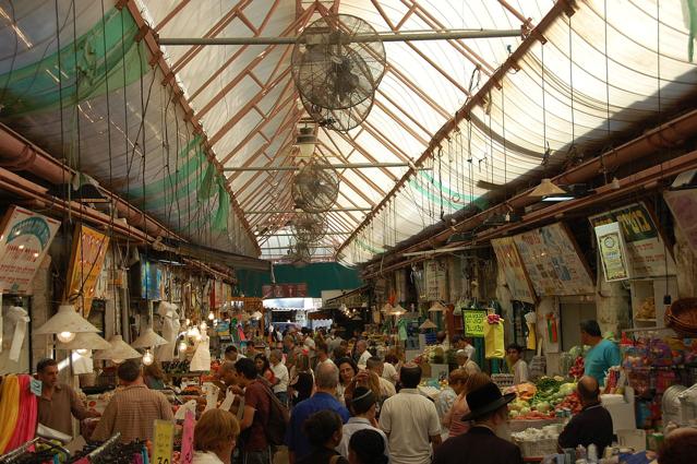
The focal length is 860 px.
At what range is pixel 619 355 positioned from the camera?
9570mm

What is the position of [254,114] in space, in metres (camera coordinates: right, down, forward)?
(-1.88, -2.37, 17.36)

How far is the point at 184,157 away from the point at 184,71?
1889mm

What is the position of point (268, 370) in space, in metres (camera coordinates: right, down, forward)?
(-1.11, 1.92, 12.00)

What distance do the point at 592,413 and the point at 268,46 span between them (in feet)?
31.0

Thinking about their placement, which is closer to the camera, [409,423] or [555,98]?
[409,423]

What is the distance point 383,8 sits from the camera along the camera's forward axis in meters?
13.6

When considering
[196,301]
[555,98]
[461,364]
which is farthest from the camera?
[196,301]

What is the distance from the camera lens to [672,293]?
9688mm

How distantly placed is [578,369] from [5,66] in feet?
25.0

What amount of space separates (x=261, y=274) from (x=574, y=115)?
31539mm

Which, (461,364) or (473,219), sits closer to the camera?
(461,364)

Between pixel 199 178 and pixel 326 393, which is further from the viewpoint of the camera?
pixel 199 178

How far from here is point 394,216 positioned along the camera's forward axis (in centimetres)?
2344

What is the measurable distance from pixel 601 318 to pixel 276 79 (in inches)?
302

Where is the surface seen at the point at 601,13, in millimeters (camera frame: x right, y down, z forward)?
(2275, -1961, 7770)

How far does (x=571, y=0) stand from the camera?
815cm

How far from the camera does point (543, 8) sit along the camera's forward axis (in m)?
9.46

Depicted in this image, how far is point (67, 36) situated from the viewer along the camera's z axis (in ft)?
22.8

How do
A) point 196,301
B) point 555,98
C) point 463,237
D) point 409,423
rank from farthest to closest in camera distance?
1. point 196,301
2. point 463,237
3. point 555,98
4. point 409,423

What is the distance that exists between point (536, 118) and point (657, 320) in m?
2.81

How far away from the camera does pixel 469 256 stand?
18016 millimetres

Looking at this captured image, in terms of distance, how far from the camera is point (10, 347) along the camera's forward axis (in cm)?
955
